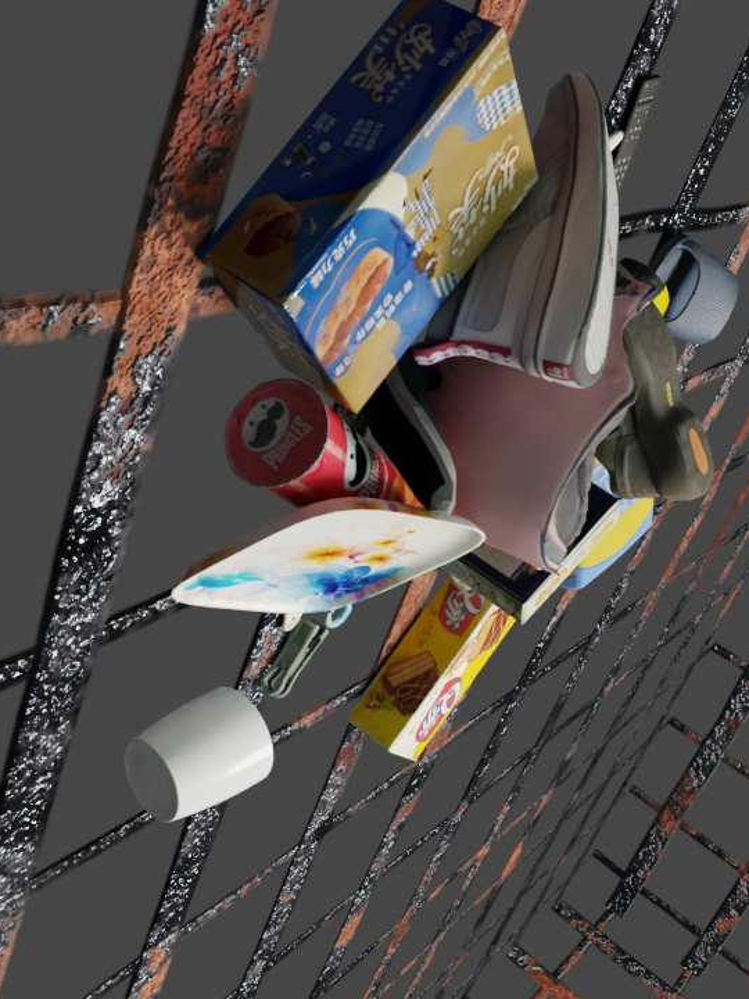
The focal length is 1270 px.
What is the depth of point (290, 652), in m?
1.095
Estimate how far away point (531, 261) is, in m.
0.839
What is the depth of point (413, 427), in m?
0.855
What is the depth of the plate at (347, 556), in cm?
90.3
